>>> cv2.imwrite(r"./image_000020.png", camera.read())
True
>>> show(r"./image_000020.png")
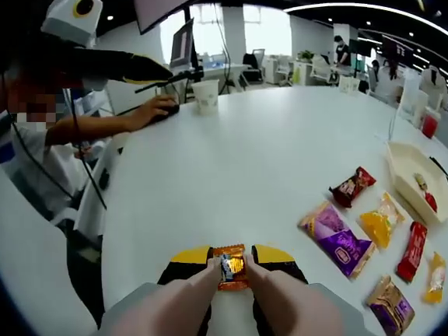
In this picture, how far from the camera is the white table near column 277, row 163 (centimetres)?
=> 23.3
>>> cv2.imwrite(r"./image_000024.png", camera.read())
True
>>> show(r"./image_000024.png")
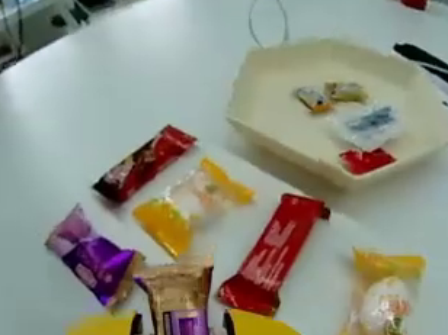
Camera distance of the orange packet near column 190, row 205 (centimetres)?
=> 19.9
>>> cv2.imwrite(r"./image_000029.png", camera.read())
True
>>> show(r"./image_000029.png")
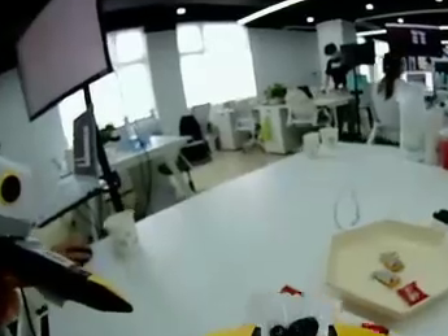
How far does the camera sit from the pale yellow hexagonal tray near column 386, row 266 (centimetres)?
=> 33.6
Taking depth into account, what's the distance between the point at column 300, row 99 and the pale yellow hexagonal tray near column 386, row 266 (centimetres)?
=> 336.6
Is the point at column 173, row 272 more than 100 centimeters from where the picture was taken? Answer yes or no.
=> No.
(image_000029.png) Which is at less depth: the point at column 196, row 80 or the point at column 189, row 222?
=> point at column 189, row 222
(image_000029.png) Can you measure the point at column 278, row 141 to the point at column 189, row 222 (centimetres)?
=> 359.5
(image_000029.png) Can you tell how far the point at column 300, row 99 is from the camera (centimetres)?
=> 344.3
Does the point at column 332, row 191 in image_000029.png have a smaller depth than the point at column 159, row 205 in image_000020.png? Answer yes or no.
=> No.
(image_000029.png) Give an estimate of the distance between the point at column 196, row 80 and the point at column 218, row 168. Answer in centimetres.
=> 212.4
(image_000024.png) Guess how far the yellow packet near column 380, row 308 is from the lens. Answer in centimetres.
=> 14.1
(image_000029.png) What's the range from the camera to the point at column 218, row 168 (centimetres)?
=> 416.2
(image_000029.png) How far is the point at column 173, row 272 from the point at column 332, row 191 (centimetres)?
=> 43.4
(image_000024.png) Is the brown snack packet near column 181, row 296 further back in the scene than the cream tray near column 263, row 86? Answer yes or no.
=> No.
